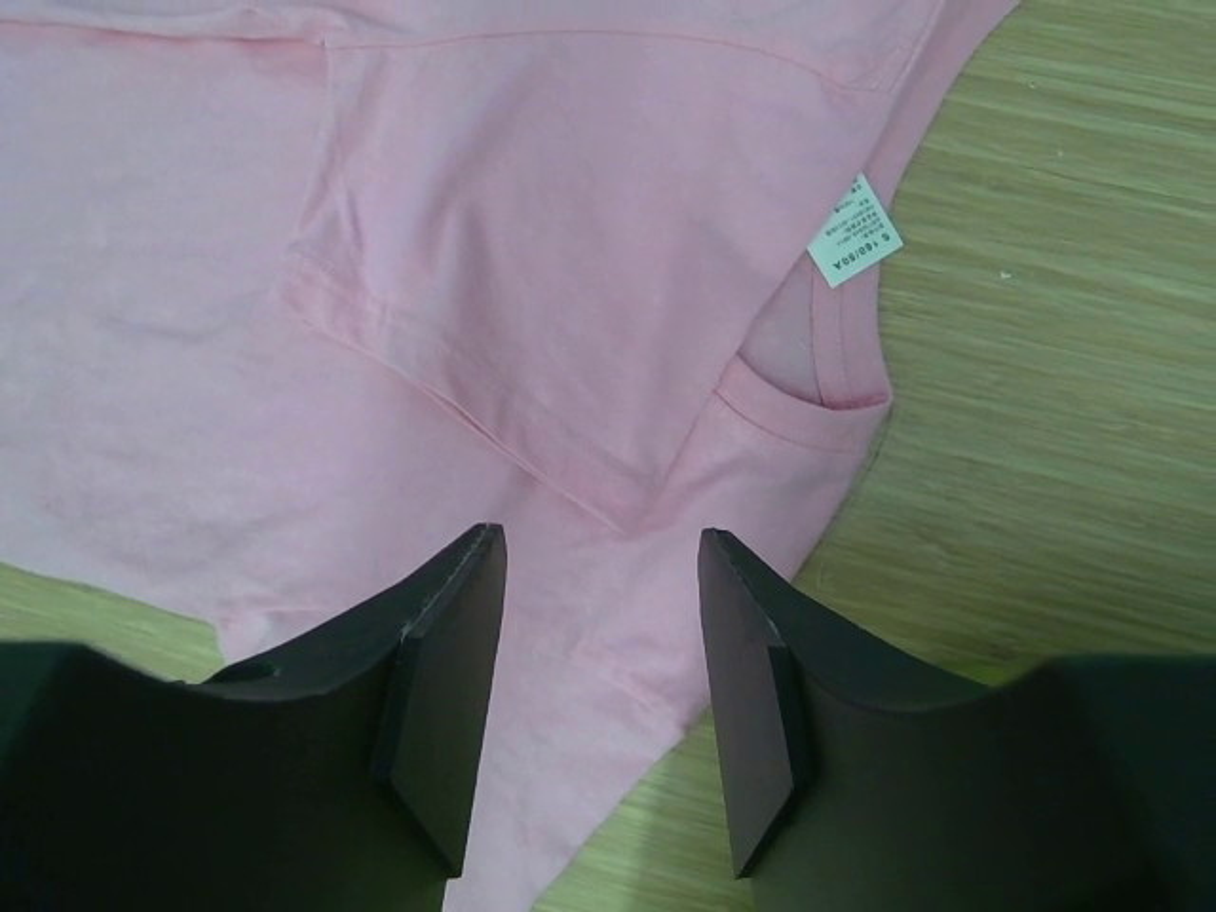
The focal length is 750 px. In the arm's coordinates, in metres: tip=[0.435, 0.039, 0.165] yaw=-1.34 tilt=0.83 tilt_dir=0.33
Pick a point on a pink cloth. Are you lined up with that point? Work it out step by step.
Pink cloth: at (477, 285)
Going straight down, the gripper lands at: (641, 483)
Gap right in the picture ≈ -0.065 m
Gap up in the picture ≈ 0.077 m
Picture right, in the arm's axes = (cos(yaw), sin(yaw)) = (cos(-1.34), sin(-1.34)) = (0.229, -0.973)
Picture up, in the arm's axes = (-sin(yaw), cos(yaw)) = (0.973, 0.229)
Move = gap right × picture right + gap up × picture up = -0.065 × (0.229, -0.973) + 0.077 × (0.973, 0.229) = (0.060, 0.081) m
Target = tip + move = (0.435, 0.039) + (0.060, 0.081) = (0.495, 0.120) m
Distance to move = √(0.060² + 0.081²) = 0.101 m
Lined up (within 0.02 m)? 0.101 ≥ 0.02, so no
